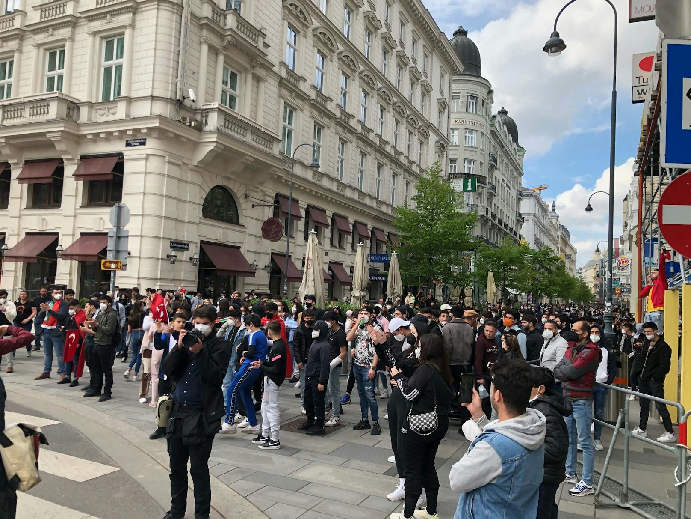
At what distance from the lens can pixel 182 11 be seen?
19.5m

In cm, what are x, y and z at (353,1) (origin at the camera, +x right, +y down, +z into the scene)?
(51, -1585, 3177)

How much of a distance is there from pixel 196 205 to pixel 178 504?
16.7 meters

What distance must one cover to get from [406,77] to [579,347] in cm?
3686

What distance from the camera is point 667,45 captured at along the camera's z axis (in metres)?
3.55

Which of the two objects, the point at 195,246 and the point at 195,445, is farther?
the point at 195,246

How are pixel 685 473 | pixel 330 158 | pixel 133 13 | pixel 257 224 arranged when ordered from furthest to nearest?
pixel 330 158, pixel 257 224, pixel 133 13, pixel 685 473

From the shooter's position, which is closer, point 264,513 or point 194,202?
point 264,513

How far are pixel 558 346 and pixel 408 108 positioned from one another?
35270 mm

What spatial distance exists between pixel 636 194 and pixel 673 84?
67419mm

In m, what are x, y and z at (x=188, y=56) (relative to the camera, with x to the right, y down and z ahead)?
(-6.03, -7.79, 19.88)

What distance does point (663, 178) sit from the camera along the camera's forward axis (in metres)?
13.9

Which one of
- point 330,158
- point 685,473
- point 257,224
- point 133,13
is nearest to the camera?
point 685,473

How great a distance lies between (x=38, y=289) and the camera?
21766mm

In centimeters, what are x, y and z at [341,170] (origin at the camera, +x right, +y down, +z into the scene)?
(-28, -544, 3162)

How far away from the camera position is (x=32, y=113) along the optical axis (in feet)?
66.9

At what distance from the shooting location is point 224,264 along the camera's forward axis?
2098cm

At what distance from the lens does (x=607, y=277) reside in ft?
69.2

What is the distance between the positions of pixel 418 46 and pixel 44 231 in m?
32.8

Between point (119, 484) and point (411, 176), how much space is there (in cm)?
3840

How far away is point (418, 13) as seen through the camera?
40.6 m

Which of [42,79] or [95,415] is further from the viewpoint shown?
[42,79]

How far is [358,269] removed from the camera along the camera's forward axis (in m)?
20.9
